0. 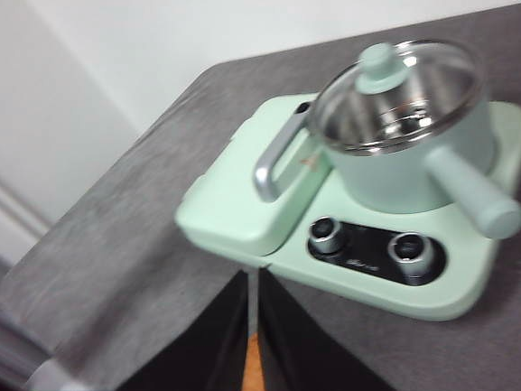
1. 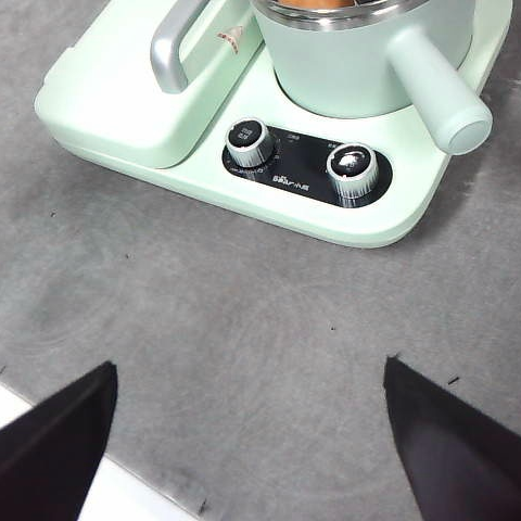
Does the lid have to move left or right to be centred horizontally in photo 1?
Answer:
Right
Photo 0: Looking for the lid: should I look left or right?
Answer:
Right
